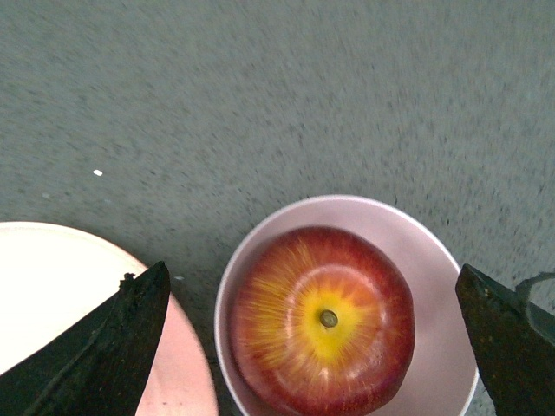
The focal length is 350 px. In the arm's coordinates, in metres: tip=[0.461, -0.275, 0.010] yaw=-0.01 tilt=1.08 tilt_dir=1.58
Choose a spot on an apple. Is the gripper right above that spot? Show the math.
Apple: at (323, 316)
Where the gripper would land: (304, 308)
Offset right in the image ≈ 0.007 m
Offset up in the image ≈ -0.003 m
Image right, in the arm's axes = (cos(yaw), sin(yaw)) = (cos(-0.01), sin(-0.01)) = (1.000, -0.010)
Image up, in the arm's axes = (-sin(yaw), cos(yaw)) = (0.010, 1.000)
Move = offset right · image right + offset up · image up = 0.007 · (1.000, -0.010) + (-0.003) · (0.010, 1.000) = (0.007, -0.003) m
New position = tip + move = (0.461, -0.275) + (0.007, -0.003) = (0.468, -0.278) m
Length of the move = √(0.007² + (-0.003)²) = 0.008 m
Lined up (within 0.02 m)? 0.008 < 0.02, so yes
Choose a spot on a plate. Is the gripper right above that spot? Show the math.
Plate: at (61, 270)
Where the gripper would land: (304, 308)
Offset right in the image ≈ -0.128 m
Offset up in the image ≈ 0.033 m
Image right, in the arm's axes = (cos(yaw), sin(yaw)) = (cos(-0.01), sin(-0.01)) = (1.000, -0.010)
Image up, in the arm's axes = (-sin(yaw), cos(yaw)) = (0.010, 1.000)
Move = offset right · image right + offset up · image up = -0.128 · (1.000, -0.010) + 0.033 · (0.010, 1.000) = (-0.128, 0.034) m
New position = tip + move = (0.461, -0.275) + (-0.128, 0.034) = (0.333, -0.241) m
Length of the move = √((-0.128)² + 0.034²) = 0.132 m
Lined up (within 0.02 m)? 0.132 ≥ 0.02, so no
